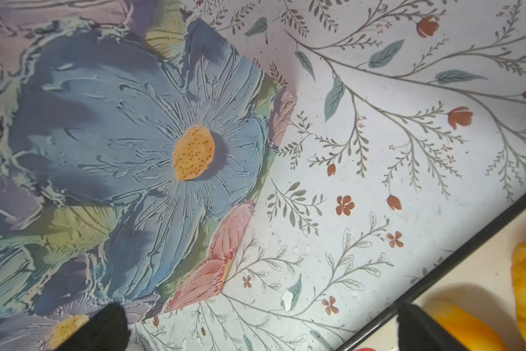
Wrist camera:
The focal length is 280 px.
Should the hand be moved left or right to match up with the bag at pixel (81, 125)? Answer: left
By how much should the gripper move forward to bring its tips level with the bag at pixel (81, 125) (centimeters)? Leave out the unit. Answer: 5.8
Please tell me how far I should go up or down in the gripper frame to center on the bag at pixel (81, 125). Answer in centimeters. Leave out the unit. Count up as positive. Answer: 4.5
